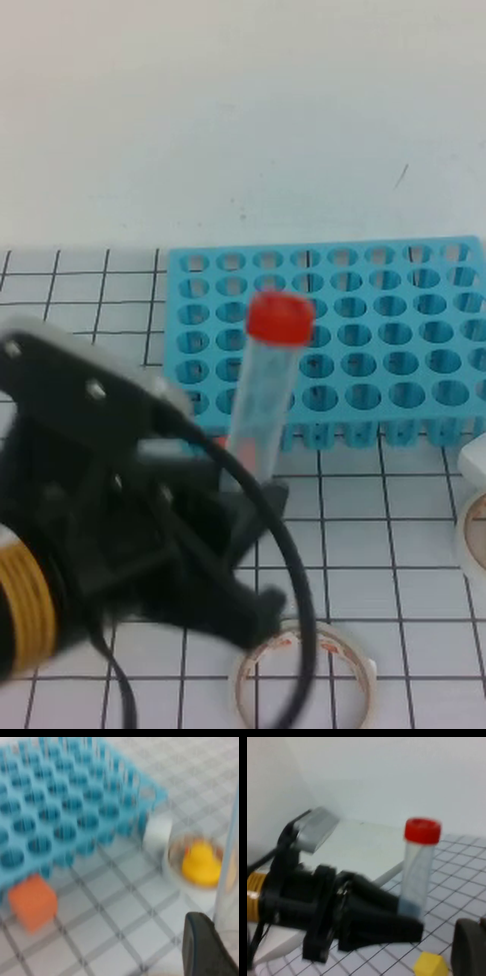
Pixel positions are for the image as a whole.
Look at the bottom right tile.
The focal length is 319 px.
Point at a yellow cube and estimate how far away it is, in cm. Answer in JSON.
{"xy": [430, 964], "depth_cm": 47.6}
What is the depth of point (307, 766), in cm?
135.5
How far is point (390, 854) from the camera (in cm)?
91.2
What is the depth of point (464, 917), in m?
0.575
